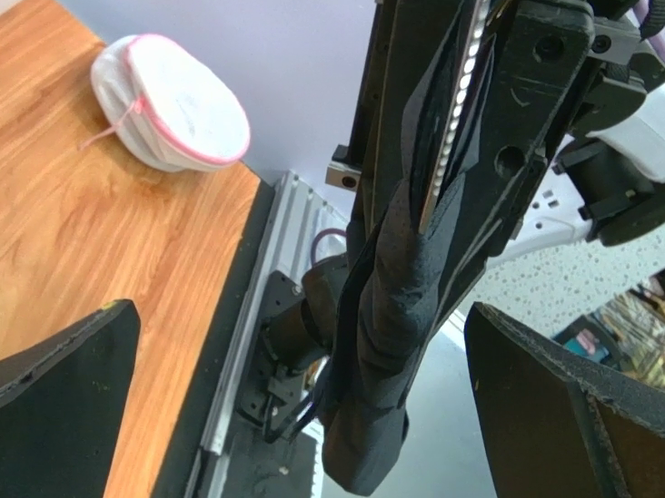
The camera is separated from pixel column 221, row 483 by 49.1 centimeters.
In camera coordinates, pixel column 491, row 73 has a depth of 17.3 centimeters.
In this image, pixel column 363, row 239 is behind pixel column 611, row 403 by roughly 13.9 centimeters.
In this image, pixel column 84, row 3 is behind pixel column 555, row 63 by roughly 54.2 centimeters.
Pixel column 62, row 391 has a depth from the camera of 10.1 centimeters.
